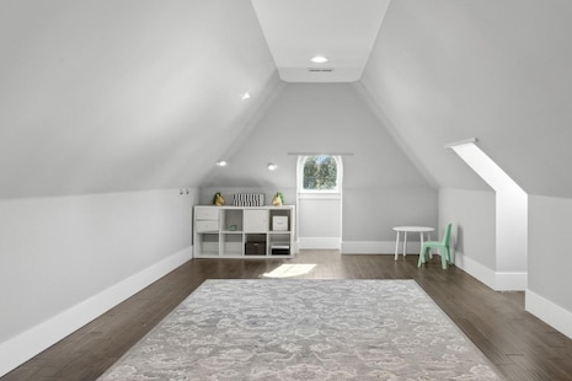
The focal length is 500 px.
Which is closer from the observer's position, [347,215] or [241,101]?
[241,101]

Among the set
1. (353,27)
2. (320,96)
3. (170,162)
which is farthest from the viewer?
(320,96)

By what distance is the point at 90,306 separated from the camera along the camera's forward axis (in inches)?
175

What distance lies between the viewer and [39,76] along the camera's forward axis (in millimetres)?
2542

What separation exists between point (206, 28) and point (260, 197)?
4.65m

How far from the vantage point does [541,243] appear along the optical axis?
4353 mm

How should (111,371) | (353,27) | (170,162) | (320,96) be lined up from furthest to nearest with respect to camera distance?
(320,96) → (170,162) → (353,27) → (111,371)

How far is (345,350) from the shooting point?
3.51m

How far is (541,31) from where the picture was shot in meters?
2.42

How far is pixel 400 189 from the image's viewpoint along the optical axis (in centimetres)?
826

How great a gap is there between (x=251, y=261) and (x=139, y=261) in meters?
2.40

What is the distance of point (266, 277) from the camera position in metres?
6.43

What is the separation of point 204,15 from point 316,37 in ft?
5.91

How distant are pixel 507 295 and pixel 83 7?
191 inches

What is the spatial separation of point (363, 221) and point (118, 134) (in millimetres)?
5160

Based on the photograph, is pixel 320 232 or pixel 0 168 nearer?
pixel 0 168

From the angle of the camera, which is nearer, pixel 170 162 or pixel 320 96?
pixel 170 162

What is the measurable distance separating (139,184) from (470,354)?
12.5 feet

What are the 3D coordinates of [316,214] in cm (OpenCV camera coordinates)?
(56, 43, 893)

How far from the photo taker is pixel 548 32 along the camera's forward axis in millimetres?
2377

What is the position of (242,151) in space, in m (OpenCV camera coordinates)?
(-0.71, -0.65, 8.30)

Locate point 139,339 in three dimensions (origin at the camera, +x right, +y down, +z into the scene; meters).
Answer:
(-1.11, 1.14, 3.87)

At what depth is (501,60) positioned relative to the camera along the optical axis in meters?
3.02
